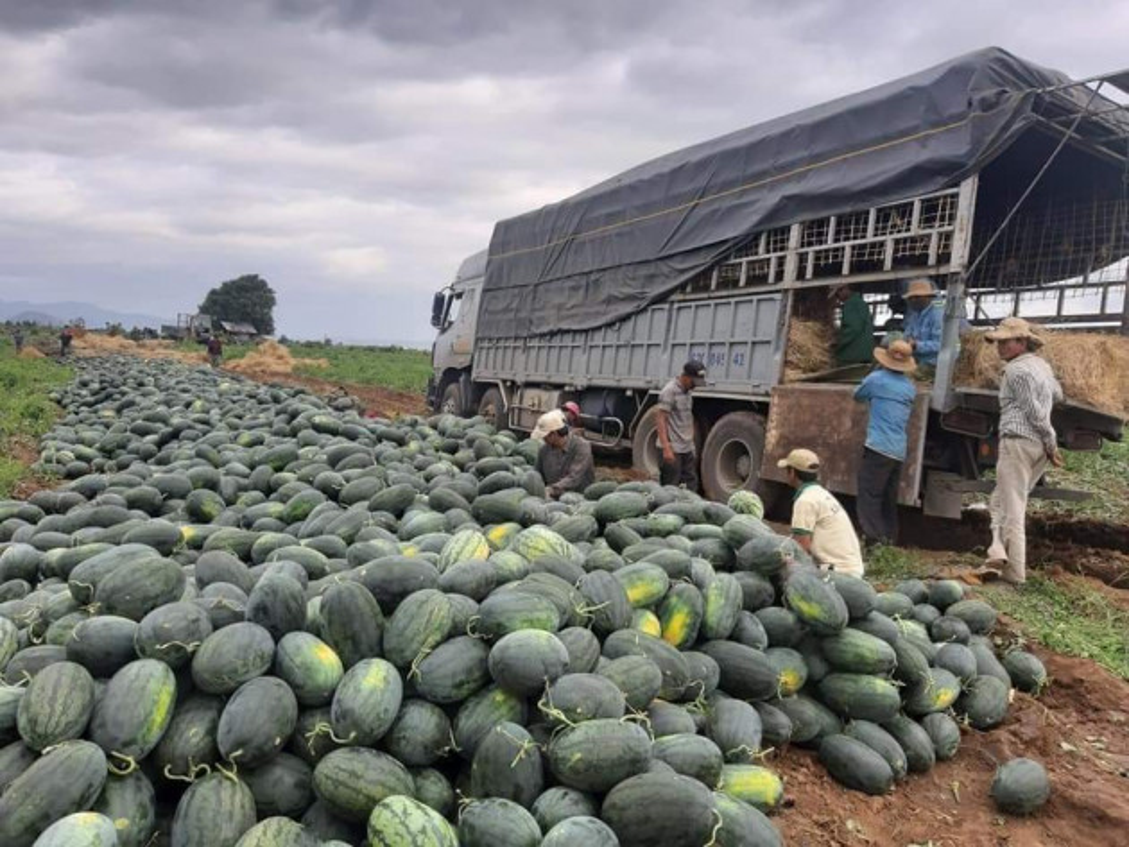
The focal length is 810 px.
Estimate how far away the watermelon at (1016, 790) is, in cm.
409.4
